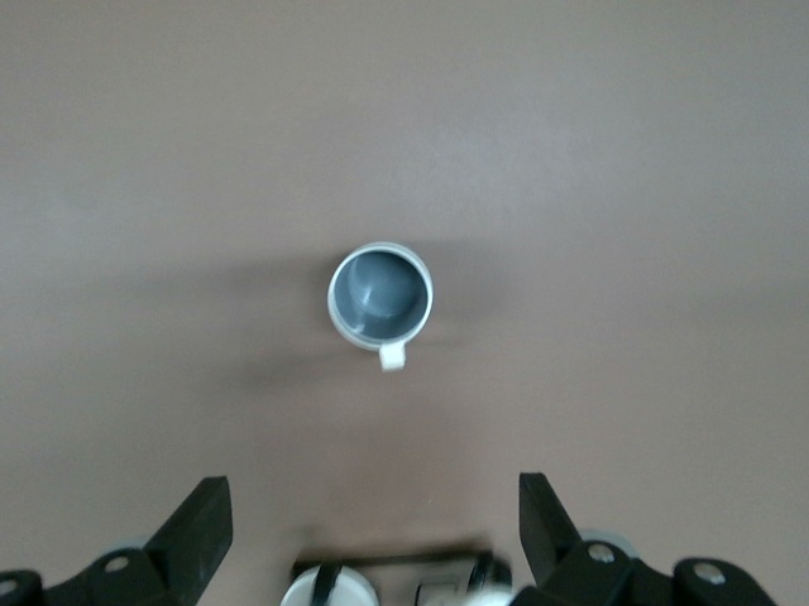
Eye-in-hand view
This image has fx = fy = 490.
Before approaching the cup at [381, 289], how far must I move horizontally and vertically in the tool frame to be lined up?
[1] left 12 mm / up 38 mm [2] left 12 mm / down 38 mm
1

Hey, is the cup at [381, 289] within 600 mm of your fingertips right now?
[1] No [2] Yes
2

